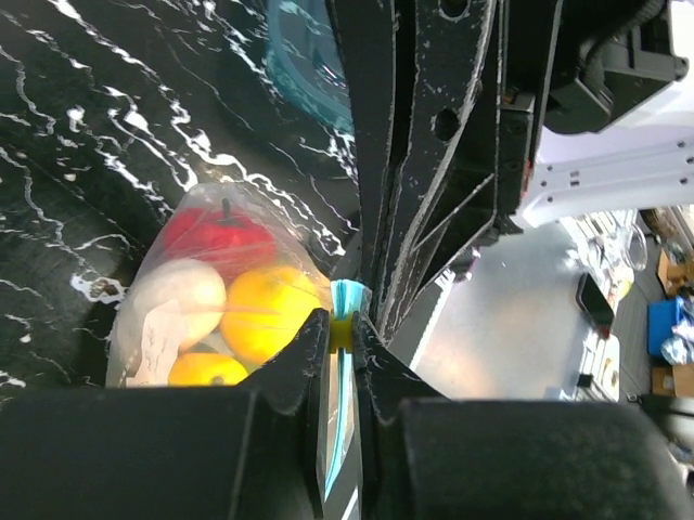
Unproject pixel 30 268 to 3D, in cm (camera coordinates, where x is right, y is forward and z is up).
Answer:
(-25.3, 33.3, -0.3)

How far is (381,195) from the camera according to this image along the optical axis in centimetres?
14.3

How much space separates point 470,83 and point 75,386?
372 millimetres

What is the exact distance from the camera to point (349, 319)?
0.143 metres

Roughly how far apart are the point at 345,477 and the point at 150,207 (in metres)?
0.355

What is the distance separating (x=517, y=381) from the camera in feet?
2.236

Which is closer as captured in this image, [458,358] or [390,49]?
[390,49]

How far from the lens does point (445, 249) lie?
0.173m

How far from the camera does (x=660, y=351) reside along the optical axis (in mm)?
2939

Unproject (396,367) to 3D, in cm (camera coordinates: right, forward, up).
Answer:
(1.1, 9.3, -2.3)

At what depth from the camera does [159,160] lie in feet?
1.314

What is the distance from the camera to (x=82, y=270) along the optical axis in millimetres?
354

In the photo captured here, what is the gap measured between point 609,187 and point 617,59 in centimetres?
24.7

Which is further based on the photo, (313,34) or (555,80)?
(313,34)

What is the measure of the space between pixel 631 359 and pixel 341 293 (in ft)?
11.127

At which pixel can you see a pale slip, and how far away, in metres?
[152, 335], 0.242 metres

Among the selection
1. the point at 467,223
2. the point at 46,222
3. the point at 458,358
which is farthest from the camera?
the point at 458,358

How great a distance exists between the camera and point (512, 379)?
67.3cm
